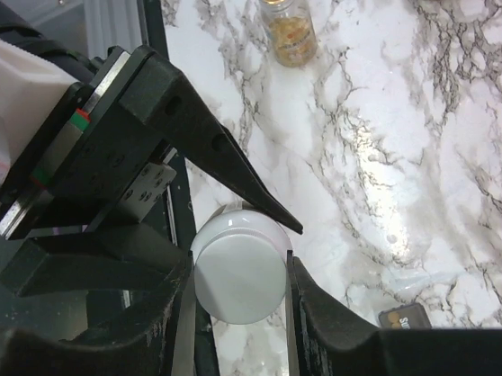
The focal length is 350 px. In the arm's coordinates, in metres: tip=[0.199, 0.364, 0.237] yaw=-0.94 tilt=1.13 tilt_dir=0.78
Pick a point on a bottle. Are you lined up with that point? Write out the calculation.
Bottle: pixel (287, 22)
Going straight down, the gripper lands at: (244, 264)
Gap right in the picture ≈ -0.008 m (measured parallel to the ground, though from here the point appears right of the landing spot)
Gap up in the picture ≈ 0.256 m
Picture right, in the arm's axes = (cos(yaw), sin(yaw)) = (cos(-0.94), sin(-0.94)) = (0.590, -0.808)
Picture up, in the arm's axes = (-sin(yaw), cos(yaw)) = (0.808, 0.590)
Move = gap right × picture right + gap up × picture up = -0.008 × (0.590, -0.808) + 0.256 × (0.808, 0.590) = (0.202, 0.158) m
New position = tip + move = (0.199, 0.364) + (0.202, 0.158) = (0.401, 0.522) m
Length of the move = √(0.202² + 0.158²) = 0.256 m
Lined up (within 0.02 m)? 0.256 ≥ 0.02, so no
